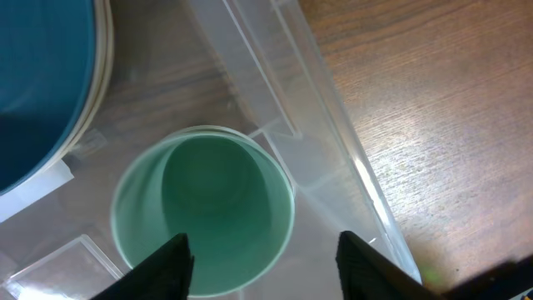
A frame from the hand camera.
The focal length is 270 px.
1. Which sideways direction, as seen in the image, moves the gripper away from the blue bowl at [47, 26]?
right
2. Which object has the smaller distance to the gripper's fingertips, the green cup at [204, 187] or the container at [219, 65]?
green cup
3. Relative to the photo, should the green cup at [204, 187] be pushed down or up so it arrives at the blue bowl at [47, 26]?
up
